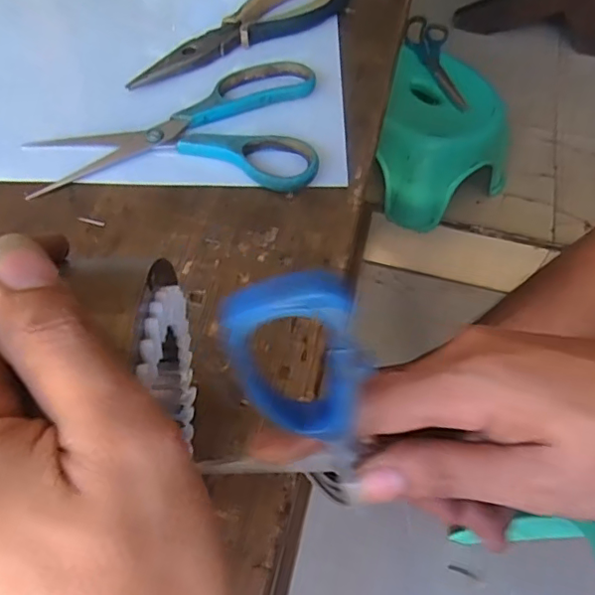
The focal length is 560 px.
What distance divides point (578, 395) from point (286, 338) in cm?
13.7

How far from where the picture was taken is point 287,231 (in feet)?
1.071

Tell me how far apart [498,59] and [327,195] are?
1.096 meters

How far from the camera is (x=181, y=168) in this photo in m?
0.360

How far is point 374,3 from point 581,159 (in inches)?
29.45

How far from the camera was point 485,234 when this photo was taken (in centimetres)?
97.6

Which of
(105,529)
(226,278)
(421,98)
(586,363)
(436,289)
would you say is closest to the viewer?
(105,529)

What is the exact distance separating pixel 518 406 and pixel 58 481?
152 millimetres

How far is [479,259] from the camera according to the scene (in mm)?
1029

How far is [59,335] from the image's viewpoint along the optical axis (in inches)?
5.01

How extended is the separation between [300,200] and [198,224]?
64 mm

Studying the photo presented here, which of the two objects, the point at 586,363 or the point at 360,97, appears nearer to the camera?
the point at 586,363

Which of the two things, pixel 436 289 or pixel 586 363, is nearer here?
pixel 586 363

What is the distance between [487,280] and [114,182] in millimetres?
873

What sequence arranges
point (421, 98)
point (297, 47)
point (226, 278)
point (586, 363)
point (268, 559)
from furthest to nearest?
point (421, 98), point (297, 47), point (226, 278), point (268, 559), point (586, 363)

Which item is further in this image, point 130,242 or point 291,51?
point 291,51

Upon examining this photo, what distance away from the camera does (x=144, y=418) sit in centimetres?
12.2

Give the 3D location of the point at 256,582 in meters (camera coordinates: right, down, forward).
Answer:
(-0.017, 0.114, 0.232)

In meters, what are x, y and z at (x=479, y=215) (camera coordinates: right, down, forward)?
(0.318, -0.147, 0.982)

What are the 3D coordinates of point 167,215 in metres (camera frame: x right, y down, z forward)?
(-0.078, -0.050, 0.330)

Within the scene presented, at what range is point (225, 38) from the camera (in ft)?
1.325

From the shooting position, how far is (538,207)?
0.986 m

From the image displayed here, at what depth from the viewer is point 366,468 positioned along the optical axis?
0.698 ft
